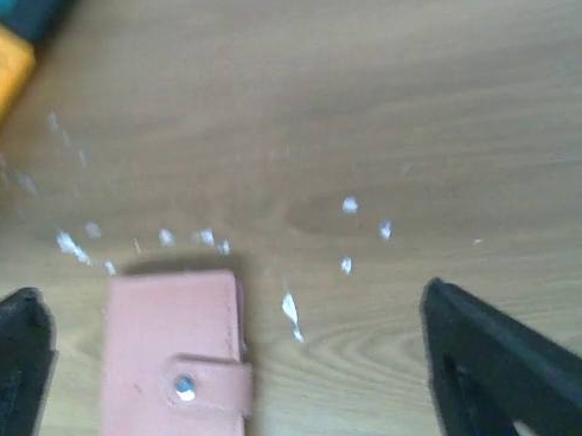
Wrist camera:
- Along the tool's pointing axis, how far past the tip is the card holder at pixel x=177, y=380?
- Around 0.078 m.
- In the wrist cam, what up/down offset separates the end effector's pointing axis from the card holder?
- Down: 0.122 m.
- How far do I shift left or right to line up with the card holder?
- Left: 0.028 m.
